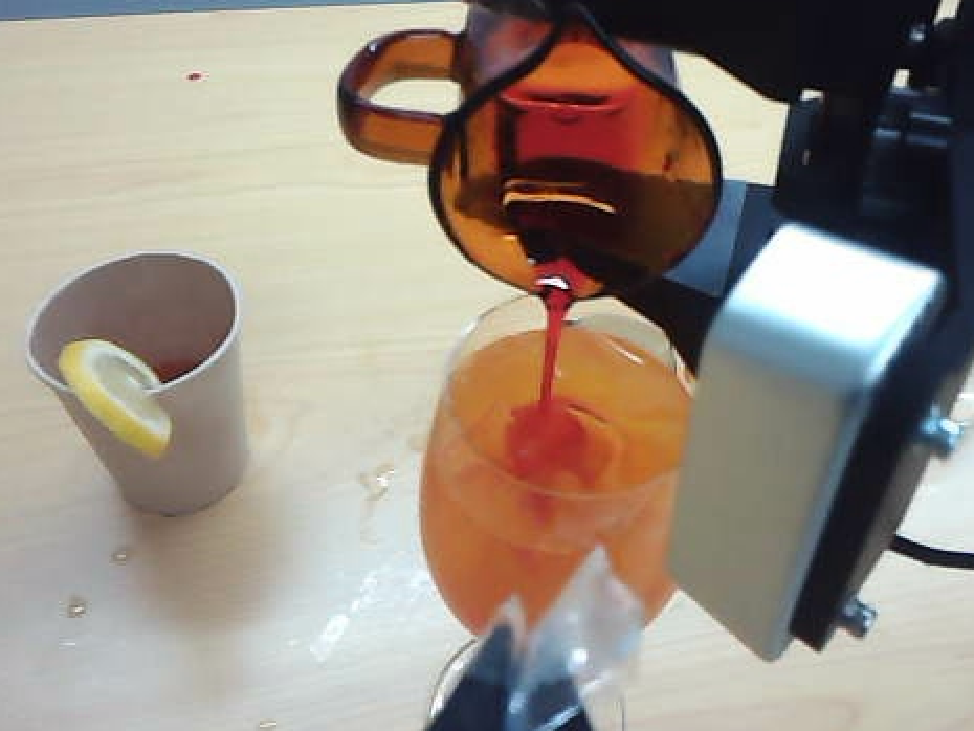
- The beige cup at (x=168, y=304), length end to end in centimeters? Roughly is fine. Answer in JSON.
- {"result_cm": 10}
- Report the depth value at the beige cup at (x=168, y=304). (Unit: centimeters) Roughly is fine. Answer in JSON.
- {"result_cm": 40}
